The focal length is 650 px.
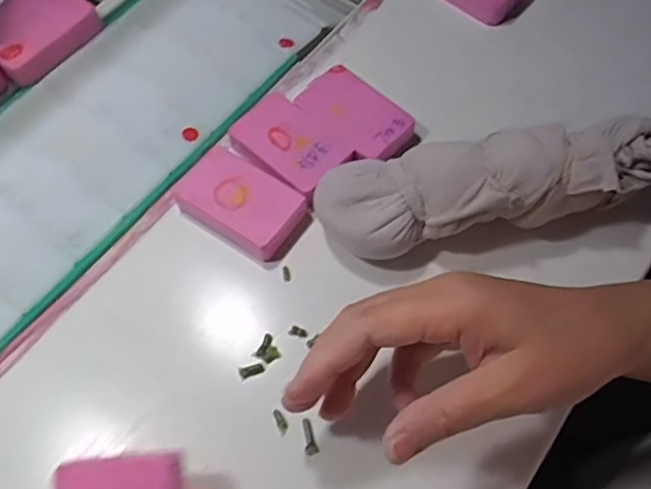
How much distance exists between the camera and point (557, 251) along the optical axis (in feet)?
1.266

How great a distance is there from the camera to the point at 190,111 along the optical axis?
1.385 feet

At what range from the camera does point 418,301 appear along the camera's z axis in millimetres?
270

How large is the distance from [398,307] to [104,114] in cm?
24.7

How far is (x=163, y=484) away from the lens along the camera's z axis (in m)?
0.281

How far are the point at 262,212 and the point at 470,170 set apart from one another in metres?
0.120

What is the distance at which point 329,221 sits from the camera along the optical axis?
35.7 centimetres

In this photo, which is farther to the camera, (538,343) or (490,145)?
(490,145)

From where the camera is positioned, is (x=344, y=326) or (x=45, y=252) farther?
(x=45, y=252)

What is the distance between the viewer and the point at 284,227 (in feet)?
1.224

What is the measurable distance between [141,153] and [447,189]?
7.52 inches

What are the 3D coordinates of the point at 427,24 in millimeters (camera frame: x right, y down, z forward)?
(127, -275, 804)

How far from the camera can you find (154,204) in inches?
15.55

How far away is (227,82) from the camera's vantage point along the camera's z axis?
430 mm

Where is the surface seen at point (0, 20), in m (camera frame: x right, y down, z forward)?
(-0.210, -0.145, 0.433)

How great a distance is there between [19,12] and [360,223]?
27.4 cm

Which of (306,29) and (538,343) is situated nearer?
(538,343)

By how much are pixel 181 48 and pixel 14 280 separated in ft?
0.590

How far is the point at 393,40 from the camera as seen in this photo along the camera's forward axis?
2.766 ft

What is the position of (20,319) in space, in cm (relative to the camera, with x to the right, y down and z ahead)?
(-16.4, 4.1, 35.8)

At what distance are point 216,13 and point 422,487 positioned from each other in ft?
1.106

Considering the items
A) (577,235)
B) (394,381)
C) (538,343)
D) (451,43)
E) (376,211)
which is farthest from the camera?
(451,43)

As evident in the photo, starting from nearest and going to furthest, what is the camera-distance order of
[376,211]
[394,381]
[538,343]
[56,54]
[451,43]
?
1. [538,343]
2. [394,381]
3. [376,211]
4. [56,54]
5. [451,43]
